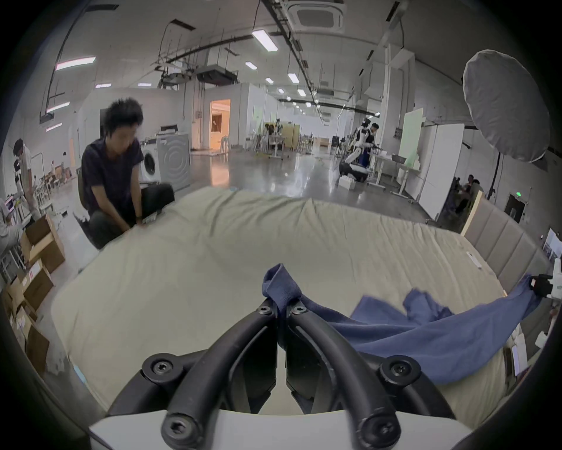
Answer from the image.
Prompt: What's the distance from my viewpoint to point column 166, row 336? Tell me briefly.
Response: Looks like 0.8 feet.

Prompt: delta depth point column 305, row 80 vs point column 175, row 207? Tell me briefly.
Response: 15.5 feet.

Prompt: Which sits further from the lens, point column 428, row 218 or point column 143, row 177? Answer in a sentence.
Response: Point column 428, row 218 is deeper.

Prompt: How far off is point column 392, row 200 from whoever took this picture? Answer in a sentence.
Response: The camera is 9.3 feet from point column 392, row 200.

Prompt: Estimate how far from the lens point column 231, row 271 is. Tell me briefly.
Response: 1.5 feet, roughly.

